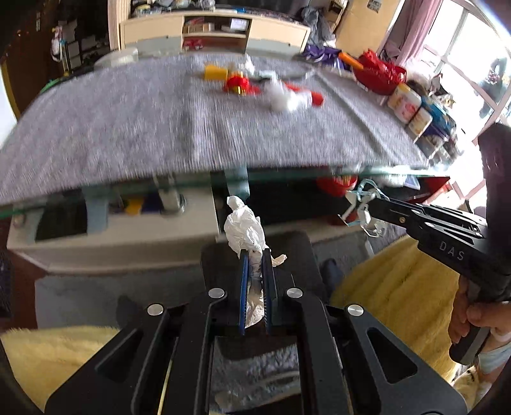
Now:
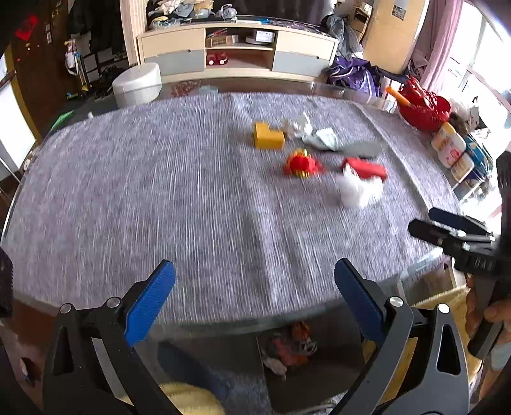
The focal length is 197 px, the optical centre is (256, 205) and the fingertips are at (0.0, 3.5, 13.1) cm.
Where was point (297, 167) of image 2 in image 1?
[233, 84]
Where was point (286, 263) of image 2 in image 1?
[212, 138]
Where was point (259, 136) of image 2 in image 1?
[207, 70]
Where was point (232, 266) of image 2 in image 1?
[166, 139]
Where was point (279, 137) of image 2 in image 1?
[223, 70]
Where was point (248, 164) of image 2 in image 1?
[195, 87]
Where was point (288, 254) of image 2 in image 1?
[216, 133]
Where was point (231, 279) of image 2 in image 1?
[163, 147]
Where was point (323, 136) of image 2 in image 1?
[263, 72]
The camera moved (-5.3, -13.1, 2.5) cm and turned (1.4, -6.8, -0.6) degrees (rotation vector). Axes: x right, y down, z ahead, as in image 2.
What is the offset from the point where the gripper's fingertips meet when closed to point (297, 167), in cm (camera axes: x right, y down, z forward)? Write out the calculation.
In image 1: (233, 84)
Lens distortion: too large to triangulate
Depth ≈ 23.8 cm
Right of the camera ≈ 5.2 cm
Down from the camera ≈ -4.7 cm
From the fingertips = (right, down, depth) - fingertips = (5.2, -4.7, 23.8) - (0.0, 3.5, 13.1) = (5.2, -8.2, 10.7) cm
If I closed now, would that point be between the fingertips? no
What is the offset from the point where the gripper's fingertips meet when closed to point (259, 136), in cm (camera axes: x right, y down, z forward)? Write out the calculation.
In image 1: (207, 70)
Lens distortion: too large to triangulate
Depth ≈ 26.5 cm
Right of the camera ≈ 0.5 cm
Down from the camera ≈ -9.7 cm
From the fingertips = (right, down, depth) - fingertips = (0.5, -9.7, 26.5) - (0.0, 3.5, 13.1) = (0.5, -13.2, 13.4) cm
If I closed now, would that point be between the fingertips? no
